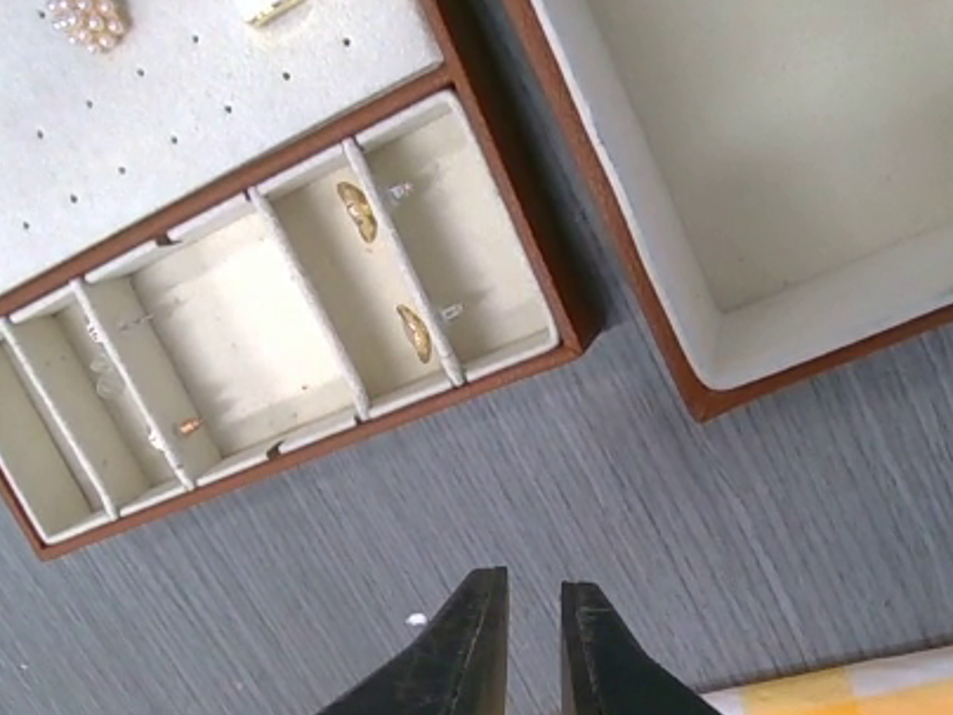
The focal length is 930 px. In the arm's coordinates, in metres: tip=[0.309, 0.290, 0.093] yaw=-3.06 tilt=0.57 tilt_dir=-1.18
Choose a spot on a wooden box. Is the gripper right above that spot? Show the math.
Wooden box: pixel (189, 258)
Where the gripper would land: (597, 457)
Gap right in the image ≈ -0.100 m
Gap up in the image ≈ 0.044 m
Image right, in the arm's axes = (cos(yaw), sin(yaw)) = (cos(-3.06), sin(-3.06)) = (-0.997, -0.082)
Image up, in the arm's axes = (-sin(yaw), cos(yaw)) = (0.082, -0.997)
Move = gap right × image right + gap up × image up = -0.100 × (-0.997, -0.082) + 0.044 × (0.082, -0.997) = (0.103, -0.036) m
Goal = tip + move = (0.309, 0.290) + (0.103, -0.036) = (0.412, 0.254) m
Distance to move = √(0.103² + (-0.036)²) = 0.109 m
Lined up (within 0.02 m)? 0.109 ≥ 0.02, so no
